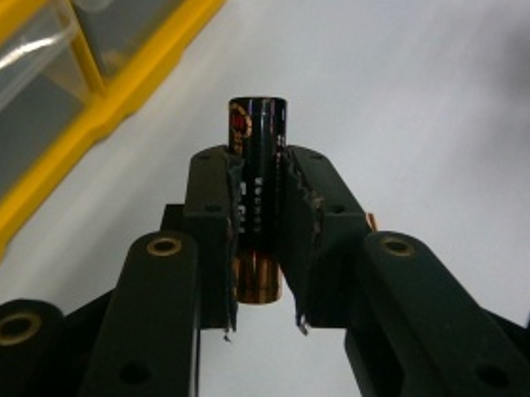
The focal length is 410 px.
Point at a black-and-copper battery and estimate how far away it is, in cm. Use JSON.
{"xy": [258, 113], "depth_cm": 8.8}
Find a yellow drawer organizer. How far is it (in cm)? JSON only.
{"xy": [44, 27], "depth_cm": 17.1}
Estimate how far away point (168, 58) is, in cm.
26.8
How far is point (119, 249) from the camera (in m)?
0.236
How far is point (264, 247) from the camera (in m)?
0.093
